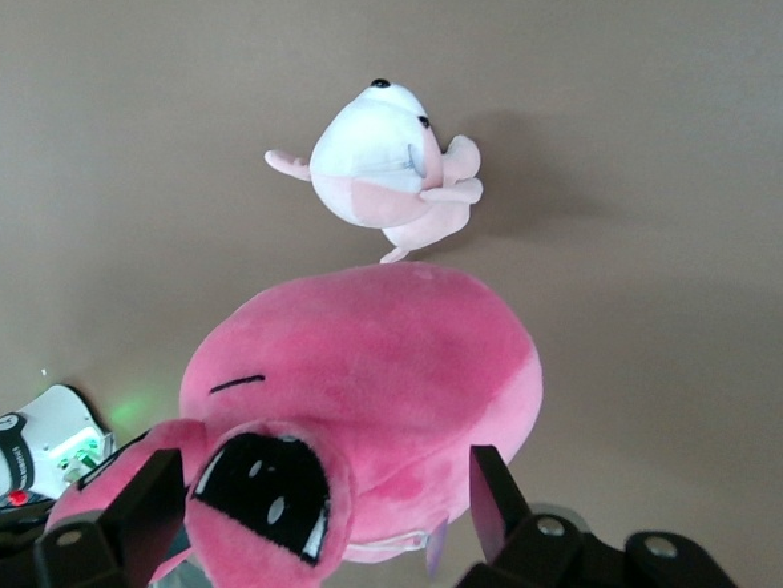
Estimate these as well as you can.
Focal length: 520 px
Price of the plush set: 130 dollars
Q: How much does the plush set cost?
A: The plush set costs 130 dollars.
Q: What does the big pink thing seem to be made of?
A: It seems to be made of soft, plush fabric.
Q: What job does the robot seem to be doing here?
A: Handling stuffed toys
Q: If you want to line up with the toy at (384, 374), is it a left or a right move? Use a full sentence.
A: The toy at (384, 374) is positioned to the gripper's right.
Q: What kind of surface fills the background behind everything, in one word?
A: Wall
Q: From the camera's perspective on the wrist, up or down to point at the toy at (384, 374)? Use a full sentence.
A: To face the toy at (384, 374) head-on, the arm should shift in its camera frame up.
